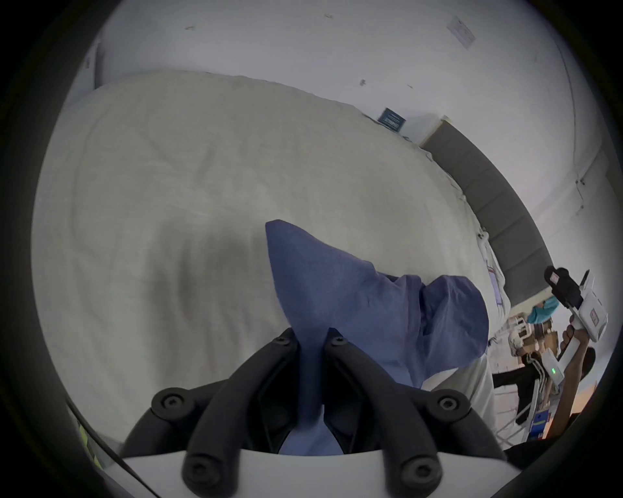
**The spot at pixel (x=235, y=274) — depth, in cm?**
17.4 cm

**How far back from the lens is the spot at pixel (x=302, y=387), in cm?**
8.0 cm

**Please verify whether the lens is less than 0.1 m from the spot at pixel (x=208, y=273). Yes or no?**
no

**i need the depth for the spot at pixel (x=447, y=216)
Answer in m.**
0.518 m

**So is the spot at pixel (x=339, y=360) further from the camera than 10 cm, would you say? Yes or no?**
no

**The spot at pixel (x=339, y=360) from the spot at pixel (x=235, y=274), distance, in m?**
0.136 m

